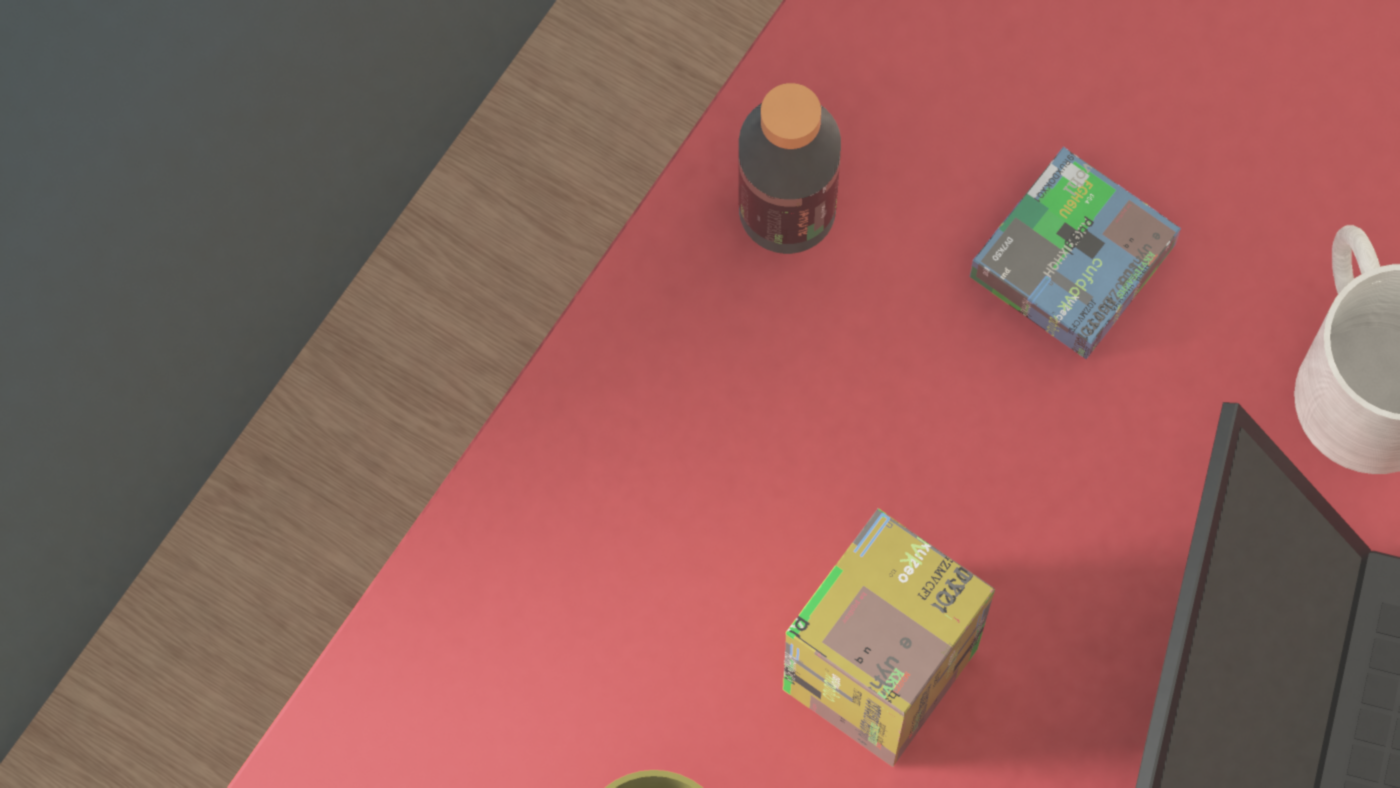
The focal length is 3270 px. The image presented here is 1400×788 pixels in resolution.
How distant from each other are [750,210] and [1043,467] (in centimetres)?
20.4

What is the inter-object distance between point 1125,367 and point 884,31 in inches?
9.06

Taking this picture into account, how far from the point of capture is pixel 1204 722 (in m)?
1.515

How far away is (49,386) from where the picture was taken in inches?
83.55

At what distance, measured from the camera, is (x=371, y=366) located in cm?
255.0

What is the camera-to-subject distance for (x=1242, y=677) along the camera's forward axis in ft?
5.081

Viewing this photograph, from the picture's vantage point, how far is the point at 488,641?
5.516 ft

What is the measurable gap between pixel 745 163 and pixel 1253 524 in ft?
1.047

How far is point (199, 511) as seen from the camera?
8.252 feet

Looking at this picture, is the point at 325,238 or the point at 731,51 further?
the point at 731,51

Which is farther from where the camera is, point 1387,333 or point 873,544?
point 1387,333

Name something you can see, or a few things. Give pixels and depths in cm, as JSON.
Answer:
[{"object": "mug", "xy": [1359, 362], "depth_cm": 171.9}]

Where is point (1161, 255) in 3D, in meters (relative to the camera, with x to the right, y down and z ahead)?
(0.243, -0.073, 1.720)

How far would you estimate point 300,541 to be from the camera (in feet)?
8.225

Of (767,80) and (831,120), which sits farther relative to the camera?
(767,80)

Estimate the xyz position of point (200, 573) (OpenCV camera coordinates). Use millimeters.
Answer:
(-382, 137, 2500)

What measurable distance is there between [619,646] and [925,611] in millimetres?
195

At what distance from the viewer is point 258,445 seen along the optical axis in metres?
2.531
